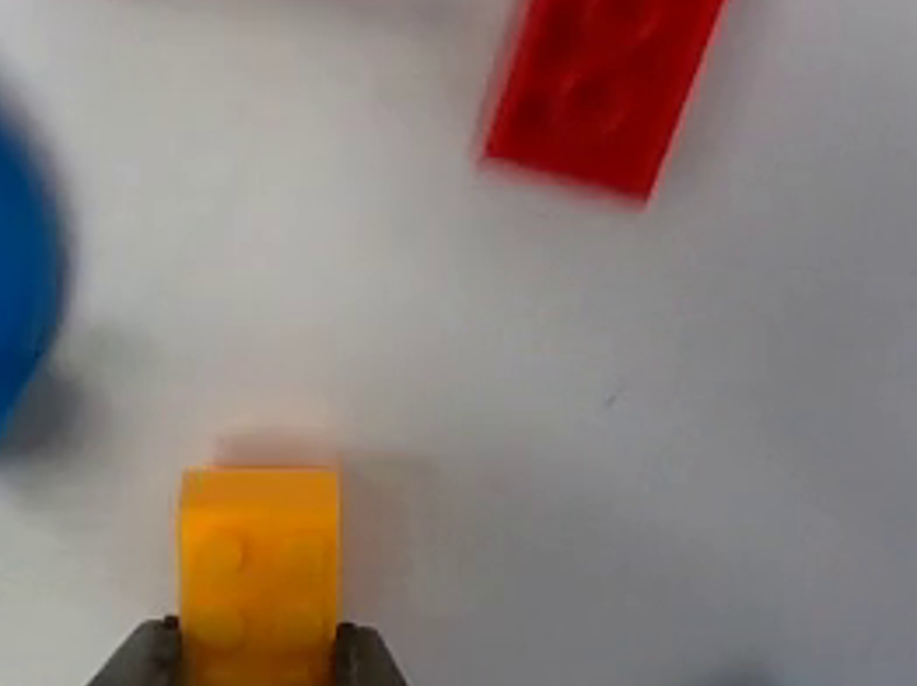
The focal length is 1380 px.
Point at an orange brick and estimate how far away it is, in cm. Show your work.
Location: (260, 530)
Edges: (183, 621), (337, 621)
Size in the image = 337 - 183 = 154 px
True size ≈ 1.5 cm
Depth = focal length · true size / size in the image = 1380 · 1.5 / 154 = 13.4 cm
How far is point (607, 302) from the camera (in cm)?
13.7
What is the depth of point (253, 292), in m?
0.14
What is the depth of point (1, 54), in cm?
12.8
